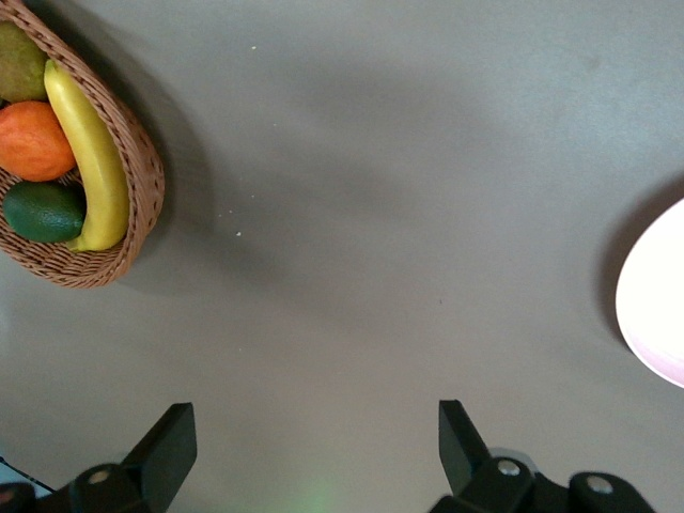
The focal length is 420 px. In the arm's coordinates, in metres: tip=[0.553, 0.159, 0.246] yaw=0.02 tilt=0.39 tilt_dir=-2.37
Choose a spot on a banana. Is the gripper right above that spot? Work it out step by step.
Banana: at (98, 160)
Where the gripper would land: (406, 227)
Gap right in the image ≈ -0.285 m
Gap up in the image ≈ 0.060 m
Image right, in the arm's axes = (cos(yaw), sin(yaw)) = (cos(0.02), sin(0.02)) = (1.000, 0.020)
Image up, in the arm's axes = (-sin(yaw), cos(yaw)) = (-0.020, 1.000)
Move = gap right × image right + gap up × image up = -0.285 × (1.000, 0.020) + 0.060 × (-0.020, 1.000) = (-0.286, 0.054) m
Target = tip + move = (0.553, 0.159) + (-0.286, 0.054) = (0.267, 0.213) m
Distance to move = √((-0.286)² + 0.054²) = 0.291 m
Lined up (within 0.02 m)? 0.291 ≥ 0.02, so no
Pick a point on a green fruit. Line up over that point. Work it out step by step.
Green fruit: at (44, 211)
Where the gripper would land: (406, 227)
Gap right in the image ≈ -0.352 m
Gap up in the image ≈ 0.011 m
Image right, in the arm's axes = (cos(yaw), sin(yaw)) = (cos(0.02), sin(0.02)) = (1.000, 0.020)
Image up, in the arm's axes = (-sin(yaw), cos(yaw)) = (-0.020, 1.000)
Move = gap right × image right + gap up × image up = -0.352 × (1.000, 0.020) + 0.011 × (-0.020, 1.000) = (-0.352, 0.004) m
Target = tip + move = (0.553, 0.159) + (-0.352, 0.004) = (0.201, 0.163) m
Distance to move = √((-0.352)² + 0.004²) = 0.352 m
Lined up before moving (within 0.02 m)? 0.352 ≥ 0.02, so no
